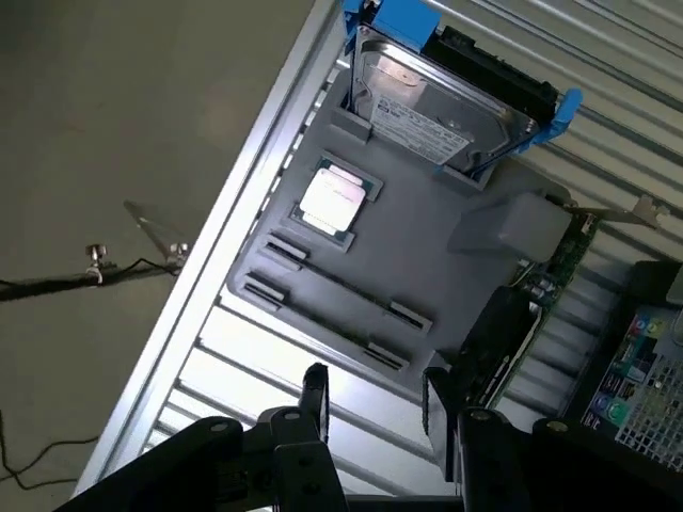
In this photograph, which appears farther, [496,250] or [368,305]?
[368,305]

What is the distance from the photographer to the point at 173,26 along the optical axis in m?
1.229

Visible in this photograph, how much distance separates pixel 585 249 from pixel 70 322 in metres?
1.373

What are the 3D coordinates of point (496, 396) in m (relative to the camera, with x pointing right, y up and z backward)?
(0.101, -0.088, -0.271)

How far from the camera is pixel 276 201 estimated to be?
34.0 cm

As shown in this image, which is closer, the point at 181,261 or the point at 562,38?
the point at 562,38

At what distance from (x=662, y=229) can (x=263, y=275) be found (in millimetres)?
336

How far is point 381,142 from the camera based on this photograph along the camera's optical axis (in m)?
0.339

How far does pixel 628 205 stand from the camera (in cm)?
35.0

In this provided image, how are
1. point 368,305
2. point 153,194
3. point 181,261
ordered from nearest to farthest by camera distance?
1. point 368,305
2. point 181,261
3. point 153,194

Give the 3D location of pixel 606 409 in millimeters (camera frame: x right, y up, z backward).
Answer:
(203, -113, -317)

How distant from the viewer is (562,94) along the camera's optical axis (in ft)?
1.145

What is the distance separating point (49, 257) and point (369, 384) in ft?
4.121

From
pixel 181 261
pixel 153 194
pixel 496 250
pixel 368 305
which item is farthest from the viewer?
pixel 153 194

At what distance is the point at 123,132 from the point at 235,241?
1102 millimetres

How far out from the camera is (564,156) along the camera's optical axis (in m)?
0.350

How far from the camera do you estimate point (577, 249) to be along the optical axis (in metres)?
0.270

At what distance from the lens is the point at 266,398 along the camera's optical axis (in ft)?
1.164

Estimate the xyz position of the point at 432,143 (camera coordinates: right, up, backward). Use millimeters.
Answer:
(61, 78, -278)

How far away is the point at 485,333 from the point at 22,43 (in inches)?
61.70

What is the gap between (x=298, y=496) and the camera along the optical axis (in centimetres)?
7.4

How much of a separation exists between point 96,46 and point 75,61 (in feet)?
0.255

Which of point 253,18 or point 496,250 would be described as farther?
point 253,18
